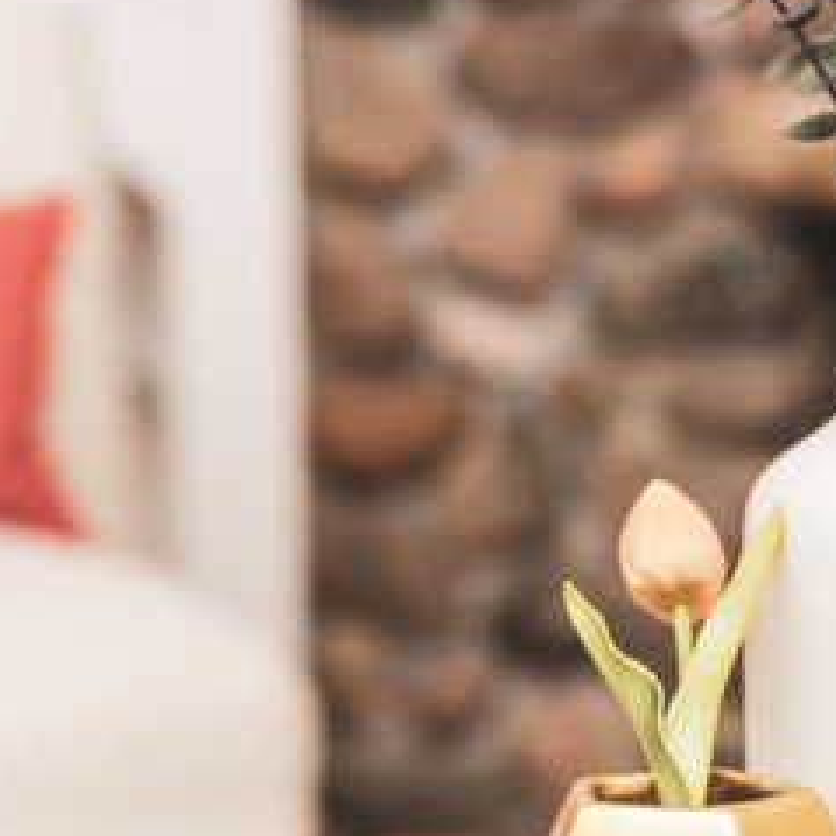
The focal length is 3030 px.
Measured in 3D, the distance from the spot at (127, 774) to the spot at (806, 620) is 21.8 in.
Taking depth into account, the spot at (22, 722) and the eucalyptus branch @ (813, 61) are 22.9 in apart.
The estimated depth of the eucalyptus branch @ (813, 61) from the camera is 36.2 in.
